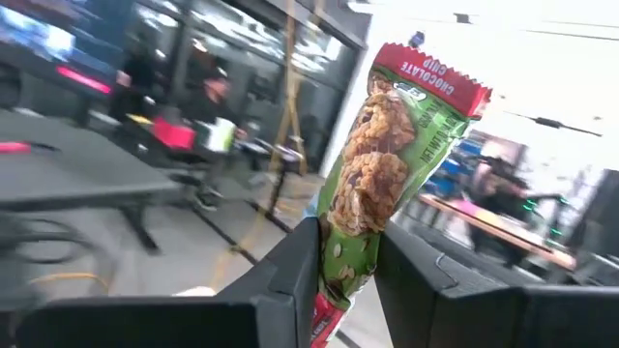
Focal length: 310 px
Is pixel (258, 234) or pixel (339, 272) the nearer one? Pixel (339, 272)
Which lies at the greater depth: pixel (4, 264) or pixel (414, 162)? Pixel (4, 264)
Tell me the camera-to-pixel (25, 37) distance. 752 mm
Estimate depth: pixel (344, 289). 94 mm
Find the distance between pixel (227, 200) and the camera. 3552 mm
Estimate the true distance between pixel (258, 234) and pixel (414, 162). 3038 mm
